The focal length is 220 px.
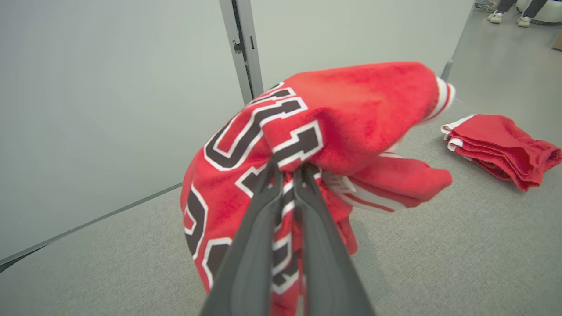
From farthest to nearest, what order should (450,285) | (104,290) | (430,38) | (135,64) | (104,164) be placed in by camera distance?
1. (430,38)
2. (104,164)
3. (135,64)
4. (104,290)
5. (450,285)

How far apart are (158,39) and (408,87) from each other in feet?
1.996

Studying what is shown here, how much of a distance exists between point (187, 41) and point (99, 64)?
8.41 inches

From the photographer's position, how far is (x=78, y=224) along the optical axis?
2.288 feet

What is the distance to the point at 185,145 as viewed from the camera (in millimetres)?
720

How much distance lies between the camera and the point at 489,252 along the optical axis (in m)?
0.273

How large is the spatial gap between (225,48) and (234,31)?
0.170ft

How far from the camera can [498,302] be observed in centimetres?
23.5

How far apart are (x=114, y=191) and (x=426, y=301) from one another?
849 millimetres

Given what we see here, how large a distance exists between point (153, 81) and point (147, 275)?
1.583 ft

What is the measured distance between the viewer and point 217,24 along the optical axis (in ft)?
1.847

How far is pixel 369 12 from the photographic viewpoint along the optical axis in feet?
2.392

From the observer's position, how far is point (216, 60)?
2.015 ft

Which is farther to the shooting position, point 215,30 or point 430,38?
point 430,38

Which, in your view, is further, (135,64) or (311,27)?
(311,27)

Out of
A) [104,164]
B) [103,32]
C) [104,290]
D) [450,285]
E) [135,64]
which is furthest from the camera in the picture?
[104,164]

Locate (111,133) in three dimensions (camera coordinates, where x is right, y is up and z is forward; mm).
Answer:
(-473, 50, 592)

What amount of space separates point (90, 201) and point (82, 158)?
0.173 m

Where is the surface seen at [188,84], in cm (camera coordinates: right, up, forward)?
(-26.2, 19.4, 61.4)

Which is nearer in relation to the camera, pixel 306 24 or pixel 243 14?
pixel 243 14

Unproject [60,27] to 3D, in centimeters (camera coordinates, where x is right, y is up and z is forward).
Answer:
(-46.3, 26.2, 42.2)

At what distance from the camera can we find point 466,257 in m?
0.270

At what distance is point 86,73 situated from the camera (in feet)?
1.601
